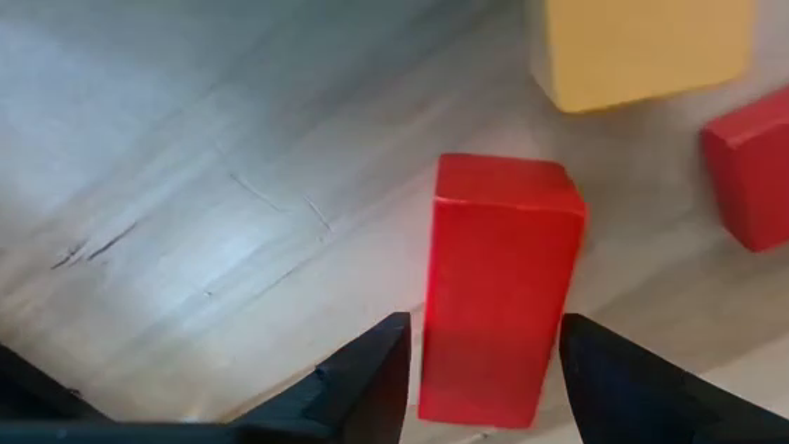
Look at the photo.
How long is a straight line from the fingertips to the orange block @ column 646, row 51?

Roughly 0.07 m.

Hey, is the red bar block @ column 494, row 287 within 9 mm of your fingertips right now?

No.

